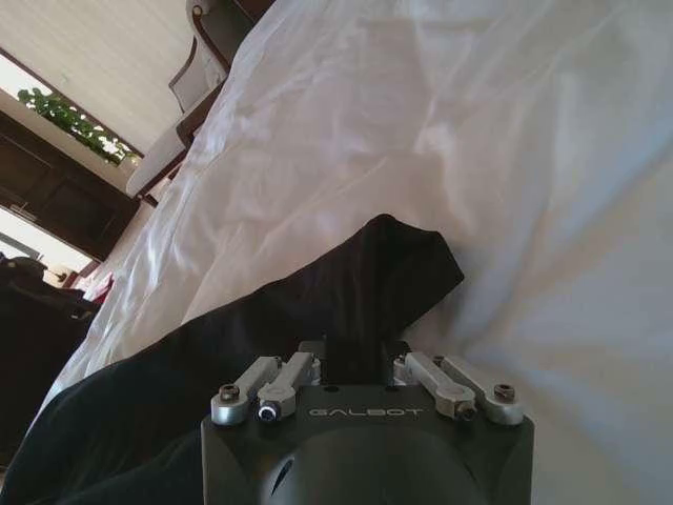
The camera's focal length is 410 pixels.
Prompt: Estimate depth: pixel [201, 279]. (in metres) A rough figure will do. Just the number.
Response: 0.5

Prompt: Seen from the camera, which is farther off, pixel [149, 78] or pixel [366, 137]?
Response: pixel [149, 78]

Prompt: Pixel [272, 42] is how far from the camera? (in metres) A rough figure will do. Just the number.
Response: 1.0

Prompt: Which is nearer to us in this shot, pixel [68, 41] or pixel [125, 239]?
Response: pixel [68, 41]

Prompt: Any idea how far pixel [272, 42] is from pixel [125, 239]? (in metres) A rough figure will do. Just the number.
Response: 4.1

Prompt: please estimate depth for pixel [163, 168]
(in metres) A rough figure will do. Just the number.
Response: 3.6

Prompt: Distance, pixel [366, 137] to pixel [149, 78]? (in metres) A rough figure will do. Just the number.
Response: 4.0

